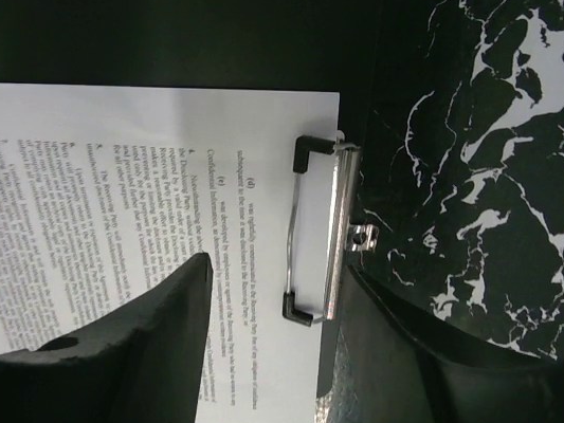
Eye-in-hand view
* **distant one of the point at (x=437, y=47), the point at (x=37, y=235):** point at (x=37, y=235)
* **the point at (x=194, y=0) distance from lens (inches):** 6
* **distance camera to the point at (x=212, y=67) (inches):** 7
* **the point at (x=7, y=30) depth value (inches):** 7
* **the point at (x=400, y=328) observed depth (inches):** 3
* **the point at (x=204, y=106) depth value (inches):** 7
